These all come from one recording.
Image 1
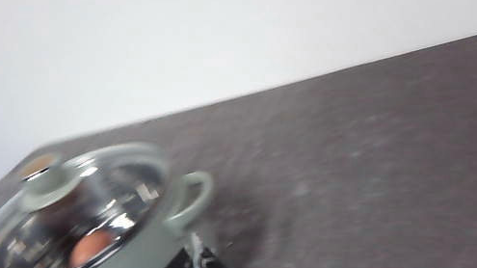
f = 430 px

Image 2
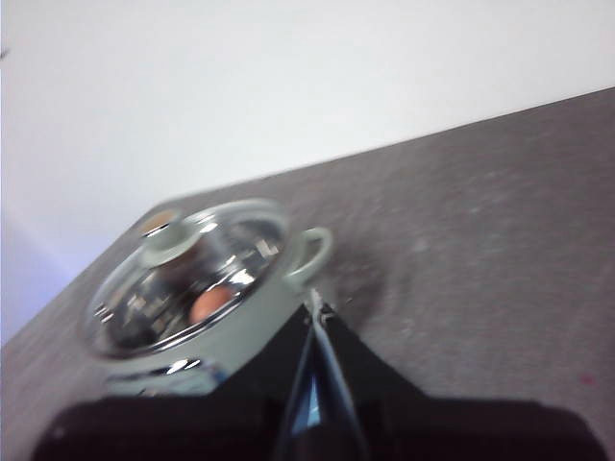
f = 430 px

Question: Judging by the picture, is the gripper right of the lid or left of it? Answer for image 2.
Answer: right

